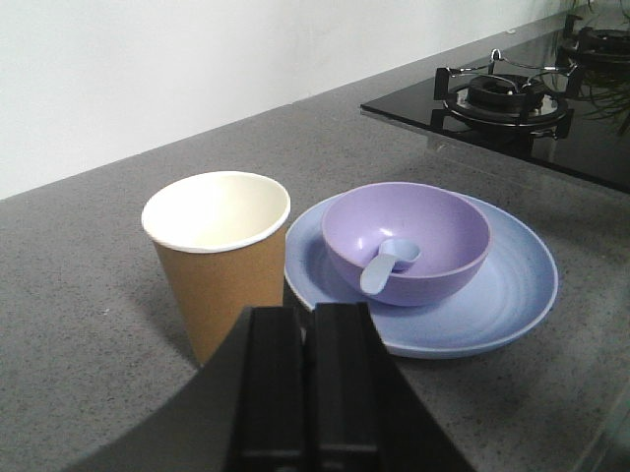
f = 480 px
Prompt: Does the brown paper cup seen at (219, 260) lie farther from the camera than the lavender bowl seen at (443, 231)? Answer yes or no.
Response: no

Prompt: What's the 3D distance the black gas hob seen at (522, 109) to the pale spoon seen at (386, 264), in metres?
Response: 0.44

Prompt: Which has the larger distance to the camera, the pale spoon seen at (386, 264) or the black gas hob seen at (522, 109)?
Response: black gas hob

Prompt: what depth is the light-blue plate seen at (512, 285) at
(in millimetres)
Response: 403

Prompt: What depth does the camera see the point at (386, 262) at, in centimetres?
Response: 33

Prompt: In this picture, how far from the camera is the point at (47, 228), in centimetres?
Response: 53

